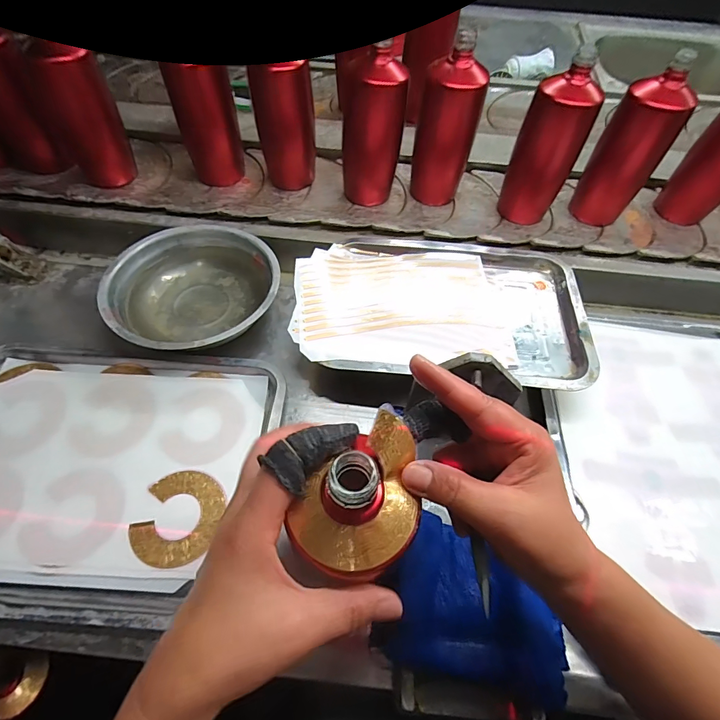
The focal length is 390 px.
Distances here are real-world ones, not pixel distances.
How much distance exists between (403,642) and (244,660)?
0.170 m

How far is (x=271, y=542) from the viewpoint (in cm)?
20.3

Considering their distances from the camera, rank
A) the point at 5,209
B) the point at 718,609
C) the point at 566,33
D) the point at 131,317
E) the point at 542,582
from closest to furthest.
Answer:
the point at 542,582 → the point at 718,609 → the point at 131,317 → the point at 5,209 → the point at 566,33

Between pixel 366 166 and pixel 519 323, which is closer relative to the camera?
pixel 519 323

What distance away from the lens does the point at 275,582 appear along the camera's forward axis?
0.648ft

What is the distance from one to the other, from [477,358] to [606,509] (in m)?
0.208

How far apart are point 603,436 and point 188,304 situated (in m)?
0.514

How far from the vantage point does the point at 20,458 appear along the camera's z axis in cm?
39.3

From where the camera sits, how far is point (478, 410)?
0.212 metres

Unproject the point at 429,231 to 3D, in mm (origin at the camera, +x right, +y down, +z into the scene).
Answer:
(102, -189, 578)

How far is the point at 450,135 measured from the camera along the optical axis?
0.540 m

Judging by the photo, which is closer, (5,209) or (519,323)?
(519,323)

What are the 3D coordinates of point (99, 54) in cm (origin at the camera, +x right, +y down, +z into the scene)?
(-54.6, -64.1, 82.7)

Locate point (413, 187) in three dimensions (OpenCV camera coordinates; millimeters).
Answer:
(84, -272, 620)

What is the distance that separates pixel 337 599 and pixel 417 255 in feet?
1.343

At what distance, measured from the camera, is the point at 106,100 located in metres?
0.549

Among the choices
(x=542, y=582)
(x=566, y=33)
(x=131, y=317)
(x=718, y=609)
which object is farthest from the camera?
(x=566, y=33)

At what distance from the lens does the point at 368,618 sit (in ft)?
0.674

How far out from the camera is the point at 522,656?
288 mm

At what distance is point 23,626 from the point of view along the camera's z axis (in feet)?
1.014

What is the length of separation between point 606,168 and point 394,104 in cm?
31.7

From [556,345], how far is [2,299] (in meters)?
0.698

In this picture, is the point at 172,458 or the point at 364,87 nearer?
the point at 172,458
